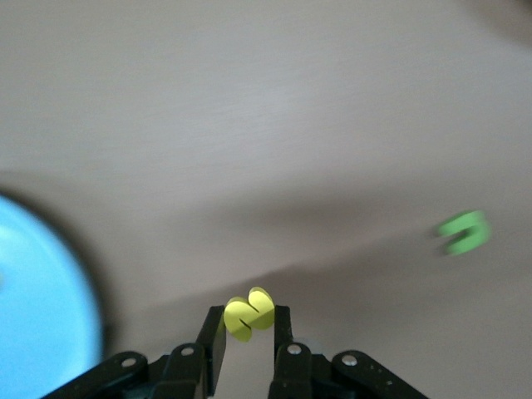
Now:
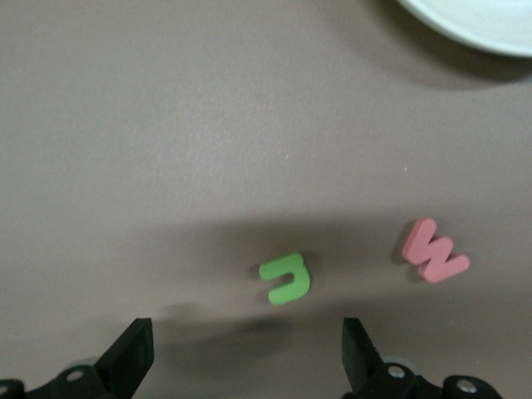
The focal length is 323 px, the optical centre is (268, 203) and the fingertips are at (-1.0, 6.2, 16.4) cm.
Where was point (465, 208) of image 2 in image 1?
out of view
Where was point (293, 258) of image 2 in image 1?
[470, 216]
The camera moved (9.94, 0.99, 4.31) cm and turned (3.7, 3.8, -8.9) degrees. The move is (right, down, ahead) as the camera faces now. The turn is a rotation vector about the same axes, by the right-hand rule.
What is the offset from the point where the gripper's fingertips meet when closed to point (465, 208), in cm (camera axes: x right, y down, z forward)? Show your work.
In image 1: out of view, so can't triangulate
Depth by eye ~ 17.6 cm
Right of the camera = (x - centre x) * depth / focal length = (465 - 268) * 17.6 / 323 = 10.7 cm
Down from the camera = (y - centre y) * depth / focal length = (208 - 203) * 17.6 / 323 = 0.3 cm
Offset = (right, down, depth) - fingertips = (10.7, 0.3, 17.6) - (-1.0, 6.2, 16.4) = (11.7, -5.9, 1.2) cm
Between the fingers? no
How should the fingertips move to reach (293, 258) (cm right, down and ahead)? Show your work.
In image 1: (470, 216)
Lens distortion: small
Without the rotation = (470, 216) rotated by (-3.7, -3.8, 8.9) degrees = (437, 265)
Disparity in x = 437 - 293 = 144 px
Pixels from centre = 437 - 268 = 169 px
Depth = (focal length * move right - pixels from centre * move ahead) / disparity = (323 * 9.94 - 169 * 4.31) / 144 = (3210.62 - 728.39) / 144 = 2482.23 / 144 = 17.2 cm
Right of the camera = (x - centre x) * depth / focal length = (293 - 268) * 17.2 / 323 = 1.3 cm
Down from the camera = (y - centre y) * depth / focal length = (258 - 203) * 17.2 / 323 = 2.9 cm
Offset = (right, down, depth) - fingertips = (1.3, 2.9, 17.2) - (-1.0, 6.2, 16.4) = (2.3, -3.3, 0.8) cm
Between the fingers? no
